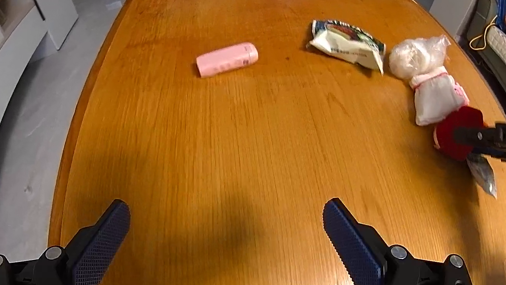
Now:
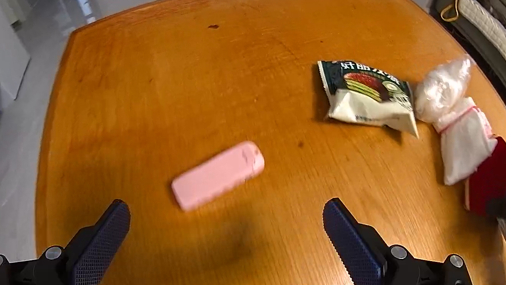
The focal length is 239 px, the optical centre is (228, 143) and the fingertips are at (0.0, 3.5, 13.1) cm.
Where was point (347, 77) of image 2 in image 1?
[329, 25]
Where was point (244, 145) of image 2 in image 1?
[246, 43]
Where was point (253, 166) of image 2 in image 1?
[250, 53]
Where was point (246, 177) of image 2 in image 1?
[244, 60]
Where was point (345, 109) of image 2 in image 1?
[323, 41]
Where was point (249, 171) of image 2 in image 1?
[246, 56]
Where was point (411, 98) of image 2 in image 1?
[384, 53]
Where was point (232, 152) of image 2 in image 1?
[238, 45]
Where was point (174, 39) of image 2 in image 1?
out of view
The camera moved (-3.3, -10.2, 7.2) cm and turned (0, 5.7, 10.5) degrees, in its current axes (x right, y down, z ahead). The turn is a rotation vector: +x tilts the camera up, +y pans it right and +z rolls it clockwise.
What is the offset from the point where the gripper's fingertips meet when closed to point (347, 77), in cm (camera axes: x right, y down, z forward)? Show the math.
Match in image 1: (329, 25)
Lens distortion: large, but it has little effect on this depth
Corrected for the turn = (329, 25) rotated by (0, -5.7, -10.5) degrees = (280, 15)
Parallax in x = 280 - 347 = -67 px
Pixels from centre = 280 - 228 = 52 px
Depth = (focal length * move right - pixels from centre * move ahead) / parallax = (239 * (-3.3) - 52 * 7.2) / (-67) = (-788.7 - 374.4) / (-67) = -1163.1 / (-67) = 17.4 cm
Right of the camera: about 9.9 cm
Down from the camera: about -5.4 cm
From the fingertips = (right, down, depth) - fingertips = (9.9, -5.4, 17.4) - (0.0, 3.5, 13.1) = (9.9, -8.9, 4.3) cm
Is that point where the fingertips would close? no
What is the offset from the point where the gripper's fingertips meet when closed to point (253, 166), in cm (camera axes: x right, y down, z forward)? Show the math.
Match in image 1: (250, 53)
Lens distortion: small
Corrected for the turn = (250, 53) rotated by (0, -5.7, -10.5) degrees = (210, 53)
Parallax in y = 53 - 166 = -113 px
Pixels from centre = 53 - 143 = -90 px
Depth = (focal length * move down - pixels from centre * move ahead) / parallax = (239 * (-10.2) - (-90) * 7.2) / (-113) = (-2437.8 - (-648)) / (-113) = -1789.8 / (-113) = 15.8 cm
Right of the camera = (x - centre x) * depth / focal length = (253 - 228) * 15.8 / 239 = 1.7 cm
Down from the camera = (y - centre y) * depth / focal length = (166 - 143) * 15.8 / 239 = 1.5 cm
From the fingertips = (right, down, depth) - fingertips = (1.7, 1.5, 15.8) - (0.0, 3.5, 13.1) = (1.7, -2.0, 2.7) cm
Is that point where the fingertips would close? no
